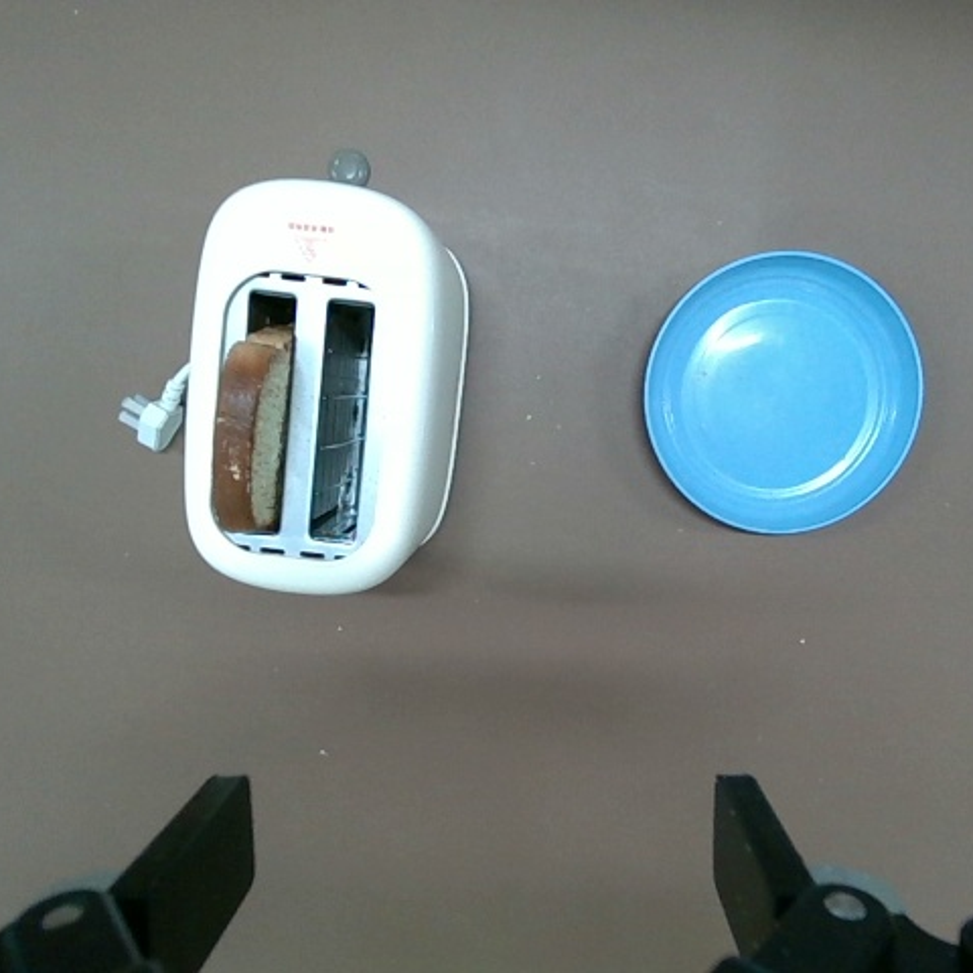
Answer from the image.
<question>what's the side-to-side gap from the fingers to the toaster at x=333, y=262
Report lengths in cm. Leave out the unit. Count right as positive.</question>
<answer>-9.4</answer>
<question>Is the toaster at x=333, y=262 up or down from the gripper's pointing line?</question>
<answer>up</answer>
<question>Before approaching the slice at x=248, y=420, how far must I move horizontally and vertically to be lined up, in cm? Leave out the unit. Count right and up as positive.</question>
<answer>[-12.6, 7.9]</answer>
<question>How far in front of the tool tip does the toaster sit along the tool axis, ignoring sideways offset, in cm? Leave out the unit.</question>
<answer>25.1</answer>
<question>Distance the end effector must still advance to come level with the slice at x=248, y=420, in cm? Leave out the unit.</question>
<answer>21.3</answer>
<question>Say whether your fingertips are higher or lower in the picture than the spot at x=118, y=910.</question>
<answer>higher</answer>
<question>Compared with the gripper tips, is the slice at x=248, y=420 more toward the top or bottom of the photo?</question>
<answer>top</answer>
